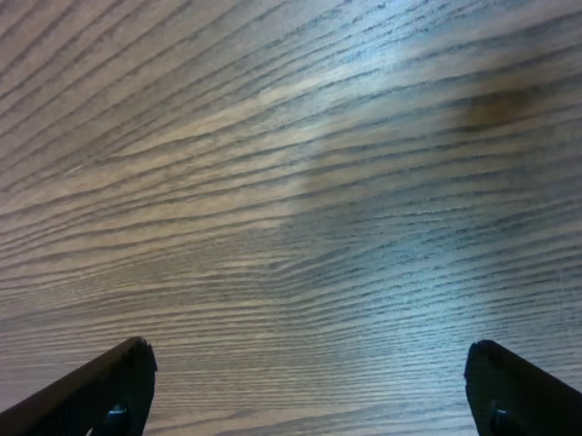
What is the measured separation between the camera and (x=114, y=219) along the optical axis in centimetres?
20.9

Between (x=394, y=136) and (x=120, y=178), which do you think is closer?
(x=394, y=136)

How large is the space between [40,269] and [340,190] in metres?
0.20

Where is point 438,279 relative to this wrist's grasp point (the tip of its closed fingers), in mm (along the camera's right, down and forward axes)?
(58, -9, 67)

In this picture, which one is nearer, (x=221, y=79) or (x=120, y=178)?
(x=221, y=79)

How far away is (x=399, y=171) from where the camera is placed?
0.15 metres

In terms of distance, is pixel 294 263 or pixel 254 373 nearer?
pixel 294 263

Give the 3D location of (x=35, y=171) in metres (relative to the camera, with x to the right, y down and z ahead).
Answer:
(-0.136, -0.025, 0.214)

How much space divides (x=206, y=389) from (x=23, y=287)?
0.446 ft

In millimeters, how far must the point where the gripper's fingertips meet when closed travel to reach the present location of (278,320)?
107

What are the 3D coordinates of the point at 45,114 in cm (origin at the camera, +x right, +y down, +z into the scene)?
(-12.0, -5.1, 19.7)

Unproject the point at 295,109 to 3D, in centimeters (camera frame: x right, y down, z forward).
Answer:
(0.2, -4.3, 15.5)

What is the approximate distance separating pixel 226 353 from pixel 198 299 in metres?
0.04

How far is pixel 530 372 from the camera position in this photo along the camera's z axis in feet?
0.23

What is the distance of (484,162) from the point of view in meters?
0.14

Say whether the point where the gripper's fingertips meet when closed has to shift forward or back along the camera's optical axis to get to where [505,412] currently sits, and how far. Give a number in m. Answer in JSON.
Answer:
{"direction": "back", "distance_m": 0.019}

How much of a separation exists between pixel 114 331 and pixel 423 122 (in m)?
0.22

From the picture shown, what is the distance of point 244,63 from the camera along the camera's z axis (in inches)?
6.07

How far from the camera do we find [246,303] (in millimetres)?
202

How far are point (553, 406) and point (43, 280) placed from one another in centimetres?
27.1

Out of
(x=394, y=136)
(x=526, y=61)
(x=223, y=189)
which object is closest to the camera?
(x=526, y=61)

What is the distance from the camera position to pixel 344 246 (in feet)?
0.56

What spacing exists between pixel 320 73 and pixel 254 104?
0.03 meters

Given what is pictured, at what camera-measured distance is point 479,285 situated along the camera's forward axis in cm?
15.7

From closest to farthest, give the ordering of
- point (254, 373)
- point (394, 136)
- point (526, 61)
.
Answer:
point (526, 61), point (394, 136), point (254, 373)

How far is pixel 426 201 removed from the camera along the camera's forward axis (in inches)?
5.96

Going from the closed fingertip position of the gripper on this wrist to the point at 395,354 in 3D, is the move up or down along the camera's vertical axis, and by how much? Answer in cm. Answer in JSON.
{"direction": "down", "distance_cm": 3.0}
